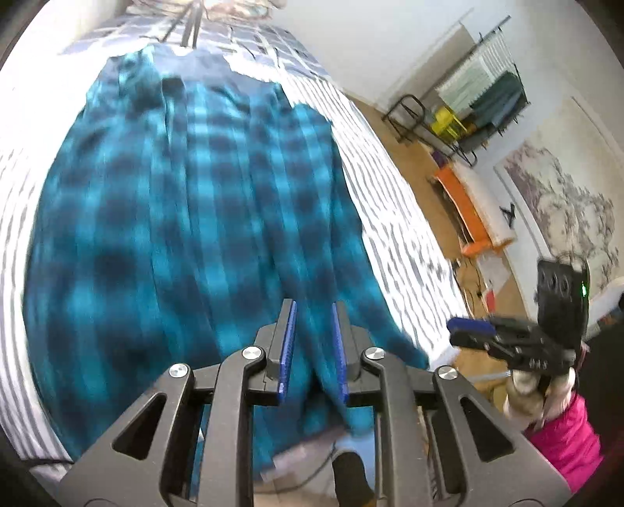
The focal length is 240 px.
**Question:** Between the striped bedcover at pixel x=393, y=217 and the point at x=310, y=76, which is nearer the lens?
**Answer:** The striped bedcover at pixel x=393, y=217.

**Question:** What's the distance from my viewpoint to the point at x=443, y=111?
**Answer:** Roughly 1873 millimeters.

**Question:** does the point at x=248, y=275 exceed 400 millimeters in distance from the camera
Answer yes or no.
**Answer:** No.

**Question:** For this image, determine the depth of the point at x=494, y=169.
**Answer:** Roughly 2643 millimeters.

